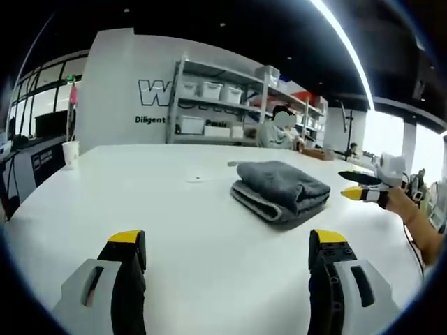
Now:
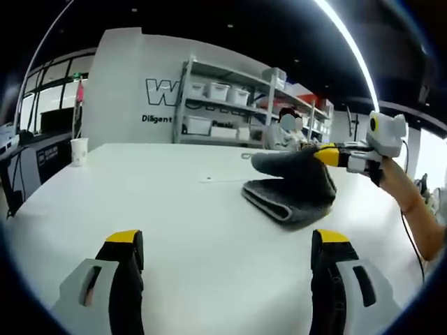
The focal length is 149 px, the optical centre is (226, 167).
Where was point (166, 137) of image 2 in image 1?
[159, 138]
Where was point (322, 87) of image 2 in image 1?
[316, 84]
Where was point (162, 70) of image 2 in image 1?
[154, 70]
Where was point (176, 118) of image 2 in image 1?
[169, 118]
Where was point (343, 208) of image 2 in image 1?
[336, 207]
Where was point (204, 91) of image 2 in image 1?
[197, 90]
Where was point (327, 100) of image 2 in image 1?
[321, 97]
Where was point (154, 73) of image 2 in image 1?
[147, 74]
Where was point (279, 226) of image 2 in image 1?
[268, 226]
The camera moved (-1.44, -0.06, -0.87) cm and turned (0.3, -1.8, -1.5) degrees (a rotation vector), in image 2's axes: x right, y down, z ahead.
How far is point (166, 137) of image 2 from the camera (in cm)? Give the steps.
Same point in image 1: (159, 138)
Lens distortion: too large to triangulate
Depth ≈ 236.8 cm
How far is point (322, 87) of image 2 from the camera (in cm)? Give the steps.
Same point in image 1: (316, 84)
Lens distortion: too large to triangulate
Depth ≈ 334.0 cm
